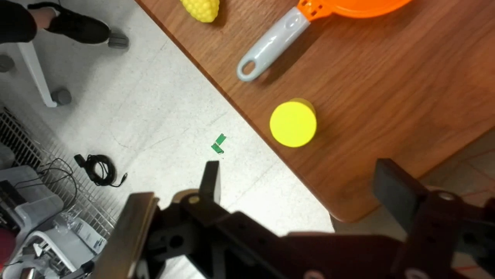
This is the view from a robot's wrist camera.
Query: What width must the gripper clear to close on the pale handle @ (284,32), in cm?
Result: 1.8 cm
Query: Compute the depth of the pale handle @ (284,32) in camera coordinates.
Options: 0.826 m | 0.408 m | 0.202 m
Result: 0.202 m
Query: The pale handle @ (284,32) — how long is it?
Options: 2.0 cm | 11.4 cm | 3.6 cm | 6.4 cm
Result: 6.4 cm
